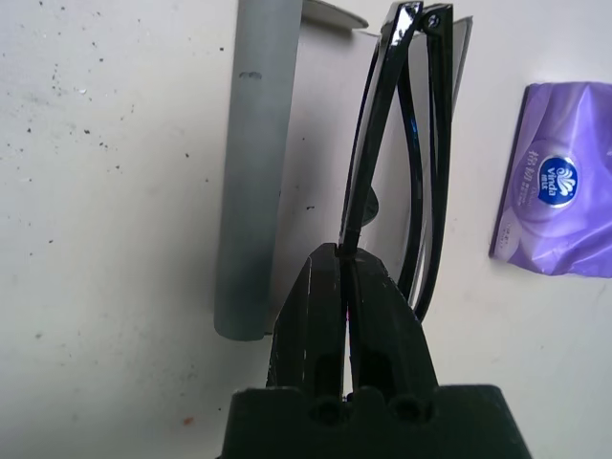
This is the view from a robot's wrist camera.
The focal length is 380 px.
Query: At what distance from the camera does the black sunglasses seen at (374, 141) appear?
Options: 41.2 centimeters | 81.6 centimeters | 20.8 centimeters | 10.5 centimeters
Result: 10.5 centimeters
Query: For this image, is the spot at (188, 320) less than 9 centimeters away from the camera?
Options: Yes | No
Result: No
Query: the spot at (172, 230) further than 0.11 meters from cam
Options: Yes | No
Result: Yes
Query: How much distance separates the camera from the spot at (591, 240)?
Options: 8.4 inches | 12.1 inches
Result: 8.4 inches
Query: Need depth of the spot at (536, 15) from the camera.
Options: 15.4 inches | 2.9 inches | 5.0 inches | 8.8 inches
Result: 8.8 inches
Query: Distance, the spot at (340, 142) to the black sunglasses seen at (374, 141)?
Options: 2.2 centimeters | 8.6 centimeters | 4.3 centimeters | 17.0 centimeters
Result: 8.6 centimeters
